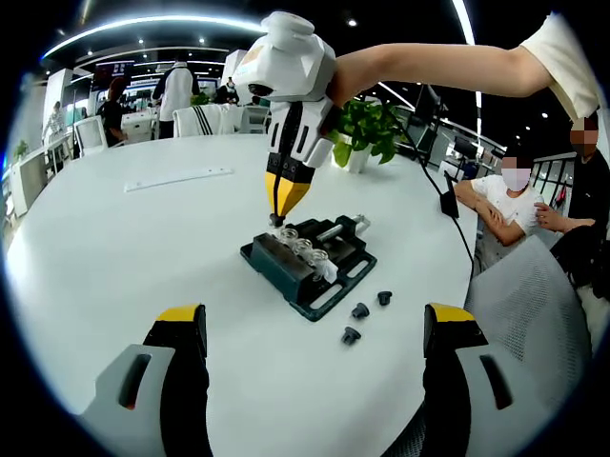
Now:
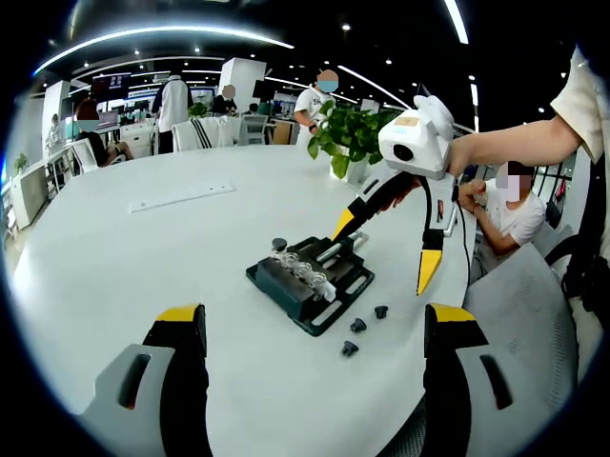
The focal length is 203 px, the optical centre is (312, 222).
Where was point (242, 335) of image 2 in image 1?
[233, 317]
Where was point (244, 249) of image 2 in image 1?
[240, 229]
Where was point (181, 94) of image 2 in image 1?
[184, 82]
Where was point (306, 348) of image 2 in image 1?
[305, 334]
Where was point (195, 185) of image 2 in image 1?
[194, 167]
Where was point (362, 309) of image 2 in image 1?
[364, 295]
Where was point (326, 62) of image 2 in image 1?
hidden
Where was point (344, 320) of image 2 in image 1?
[345, 305]
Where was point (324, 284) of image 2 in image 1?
[325, 262]
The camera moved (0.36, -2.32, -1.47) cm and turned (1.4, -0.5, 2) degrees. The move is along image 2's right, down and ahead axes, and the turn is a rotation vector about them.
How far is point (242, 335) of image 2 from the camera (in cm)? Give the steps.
Match in image 1: (233, 317)
Lens distortion: too large to triangulate
Depth ≈ 18.6 cm
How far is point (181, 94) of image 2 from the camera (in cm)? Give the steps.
Match in image 1: (184, 82)
Lens distortion: too large to triangulate
Depth ≈ 165.0 cm
